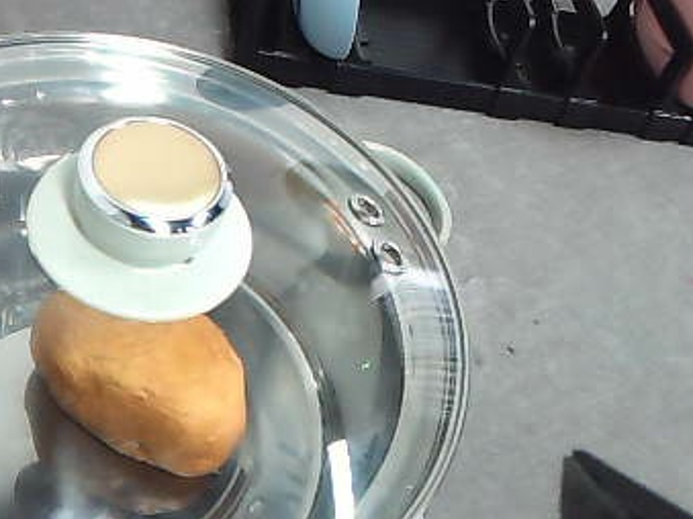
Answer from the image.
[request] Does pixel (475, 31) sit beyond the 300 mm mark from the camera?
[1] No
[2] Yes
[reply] [2]
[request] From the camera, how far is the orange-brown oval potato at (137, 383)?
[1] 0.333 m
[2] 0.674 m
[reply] [1]
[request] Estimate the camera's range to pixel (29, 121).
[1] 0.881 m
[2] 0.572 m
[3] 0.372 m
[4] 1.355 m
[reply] [3]
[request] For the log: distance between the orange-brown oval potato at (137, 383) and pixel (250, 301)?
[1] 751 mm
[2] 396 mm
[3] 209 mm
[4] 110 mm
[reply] [4]
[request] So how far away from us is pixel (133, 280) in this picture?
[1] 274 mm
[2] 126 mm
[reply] [1]
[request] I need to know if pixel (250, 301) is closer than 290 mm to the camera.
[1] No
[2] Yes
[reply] [1]
